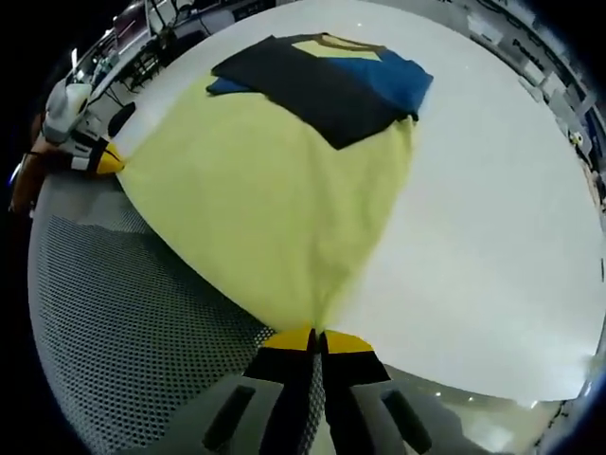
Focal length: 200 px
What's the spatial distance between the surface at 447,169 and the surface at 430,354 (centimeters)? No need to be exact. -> 18 cm
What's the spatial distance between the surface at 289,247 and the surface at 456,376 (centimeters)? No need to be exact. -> 20 cm
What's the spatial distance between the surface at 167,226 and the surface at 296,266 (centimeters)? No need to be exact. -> 14 cm
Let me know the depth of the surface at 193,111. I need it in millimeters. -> 203 mm
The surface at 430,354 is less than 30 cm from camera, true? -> Yes
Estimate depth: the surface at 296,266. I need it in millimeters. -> 143 mm
